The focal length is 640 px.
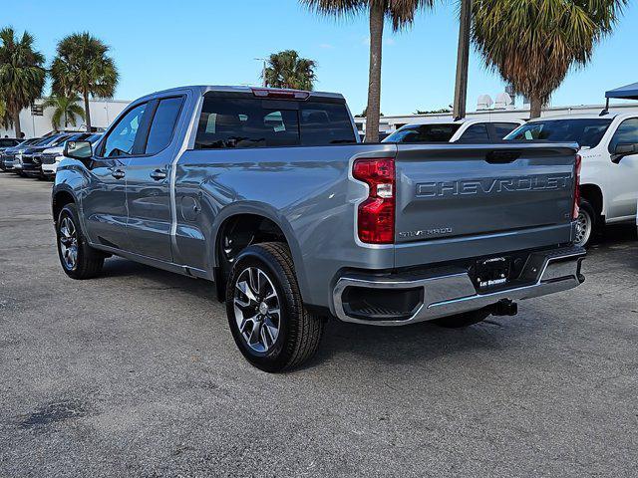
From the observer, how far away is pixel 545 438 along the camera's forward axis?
3.24 meters

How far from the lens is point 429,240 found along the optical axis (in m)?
3.53

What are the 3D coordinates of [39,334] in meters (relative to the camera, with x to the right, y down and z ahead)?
(-2.17, 0.74, 4.97)

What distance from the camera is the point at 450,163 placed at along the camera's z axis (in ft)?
11.7

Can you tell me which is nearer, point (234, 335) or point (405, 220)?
point (405, 220)

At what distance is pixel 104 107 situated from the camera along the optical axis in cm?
5059

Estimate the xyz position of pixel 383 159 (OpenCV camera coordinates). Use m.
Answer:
(0.34, -0.41, 3.35)

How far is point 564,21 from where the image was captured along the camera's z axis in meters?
17.2

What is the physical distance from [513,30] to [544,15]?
0.83m

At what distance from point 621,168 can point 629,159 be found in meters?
0.24

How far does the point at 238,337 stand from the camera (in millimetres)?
4359

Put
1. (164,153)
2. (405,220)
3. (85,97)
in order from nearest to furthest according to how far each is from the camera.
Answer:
(405,220)
(164,153)
(85,97)

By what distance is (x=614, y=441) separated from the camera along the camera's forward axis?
10.5 feet

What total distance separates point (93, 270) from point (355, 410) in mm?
4273

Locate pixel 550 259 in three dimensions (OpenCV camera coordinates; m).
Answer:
(1.46, 0.13, 4.05)

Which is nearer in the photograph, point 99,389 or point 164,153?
point 99,389

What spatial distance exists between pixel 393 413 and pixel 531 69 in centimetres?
1595

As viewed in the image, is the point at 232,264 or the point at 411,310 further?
the point at 232,264

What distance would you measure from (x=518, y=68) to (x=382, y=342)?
588 inches

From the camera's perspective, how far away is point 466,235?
3.71 m

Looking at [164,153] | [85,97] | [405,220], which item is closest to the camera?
[405,220]

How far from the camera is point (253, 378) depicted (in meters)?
4.06

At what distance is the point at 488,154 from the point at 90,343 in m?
3.13
